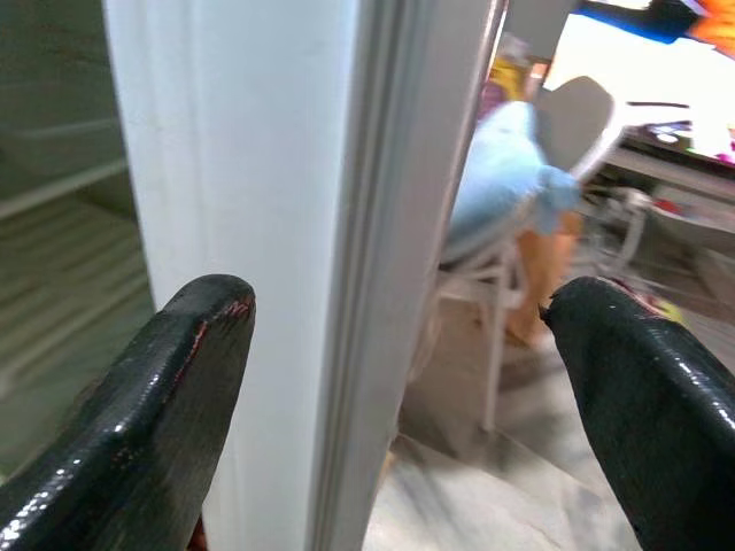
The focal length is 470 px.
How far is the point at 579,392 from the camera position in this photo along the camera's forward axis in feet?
0.30

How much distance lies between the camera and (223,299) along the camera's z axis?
3.33 inches

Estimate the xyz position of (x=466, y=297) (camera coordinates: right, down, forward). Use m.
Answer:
(0.189, 0.054, 0.893)

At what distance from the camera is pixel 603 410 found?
0.269ft

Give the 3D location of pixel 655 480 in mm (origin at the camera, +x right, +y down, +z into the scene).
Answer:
(43, 32, 69)

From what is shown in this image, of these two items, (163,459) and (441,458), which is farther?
(441,458)

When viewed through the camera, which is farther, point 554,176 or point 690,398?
point 554,176

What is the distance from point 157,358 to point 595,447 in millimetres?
77

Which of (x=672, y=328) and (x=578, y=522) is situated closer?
(x=672, y=328)

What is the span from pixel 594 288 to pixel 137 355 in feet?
0.26

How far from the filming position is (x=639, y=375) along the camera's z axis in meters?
0.07

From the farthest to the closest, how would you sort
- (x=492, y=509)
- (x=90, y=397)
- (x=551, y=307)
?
1. (x=492, y=509)
2. (x=551, y=307)
3. (x=90, y=397)

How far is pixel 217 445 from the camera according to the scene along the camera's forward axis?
0.09 meters

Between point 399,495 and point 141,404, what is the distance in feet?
3.10

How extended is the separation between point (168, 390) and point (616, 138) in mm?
822

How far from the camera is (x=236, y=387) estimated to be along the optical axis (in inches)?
3.70

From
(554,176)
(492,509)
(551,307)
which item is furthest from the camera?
(492,509)

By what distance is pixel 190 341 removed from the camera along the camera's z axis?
0.07 metres

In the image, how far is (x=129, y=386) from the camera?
6.1 centimetres

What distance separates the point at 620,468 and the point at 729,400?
0.080 ft

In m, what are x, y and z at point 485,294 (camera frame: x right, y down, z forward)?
(0.221, 0.047, 0.878)

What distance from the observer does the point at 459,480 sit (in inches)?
36.92
